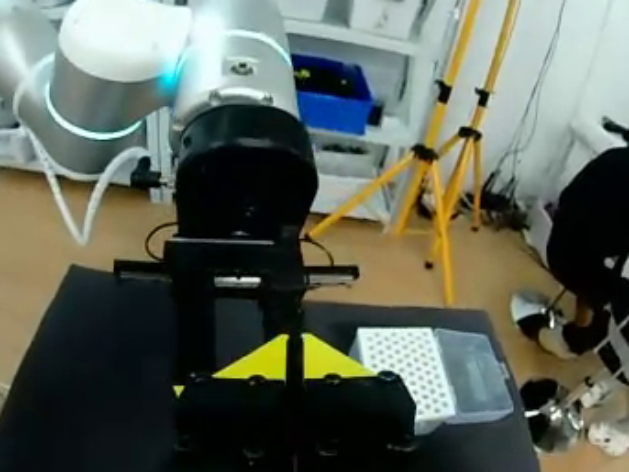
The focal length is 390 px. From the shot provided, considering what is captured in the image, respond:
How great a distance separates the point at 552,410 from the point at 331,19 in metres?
1.821

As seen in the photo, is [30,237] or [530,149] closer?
[30,237]

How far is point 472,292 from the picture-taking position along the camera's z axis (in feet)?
5.983

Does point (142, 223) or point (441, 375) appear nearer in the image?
point (441, 375)

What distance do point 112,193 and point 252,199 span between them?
1.943m

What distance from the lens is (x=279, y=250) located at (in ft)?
0.685

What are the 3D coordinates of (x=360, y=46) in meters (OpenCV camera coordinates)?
(0.250, -0.985, 1.855)

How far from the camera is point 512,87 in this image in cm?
194.5

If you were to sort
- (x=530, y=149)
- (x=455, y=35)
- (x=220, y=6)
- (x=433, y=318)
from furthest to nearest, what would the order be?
(x=530, y=149) > (x=455, y=35) > (x=433, y=318) > (x=220, y=6)

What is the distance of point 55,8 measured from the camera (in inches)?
47.46

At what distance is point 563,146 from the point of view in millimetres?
2191

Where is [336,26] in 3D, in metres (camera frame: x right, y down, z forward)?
(0.093, -0.814, 1.358)

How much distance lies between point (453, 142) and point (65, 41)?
181.6cm

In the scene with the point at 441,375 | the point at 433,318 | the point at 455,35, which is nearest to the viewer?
the point at 441,375

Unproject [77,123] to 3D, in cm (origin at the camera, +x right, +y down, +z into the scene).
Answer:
(-19.6, -8.9, 26.7)

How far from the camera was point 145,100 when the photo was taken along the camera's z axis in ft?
0.926

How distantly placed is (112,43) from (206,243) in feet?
0.570

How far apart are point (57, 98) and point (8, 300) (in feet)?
4.778

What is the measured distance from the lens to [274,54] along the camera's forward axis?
0.882 ft

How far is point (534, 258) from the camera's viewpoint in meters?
2.095

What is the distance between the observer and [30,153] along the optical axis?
1649mm

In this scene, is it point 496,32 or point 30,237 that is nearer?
point 30,237

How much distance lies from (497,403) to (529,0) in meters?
2.130
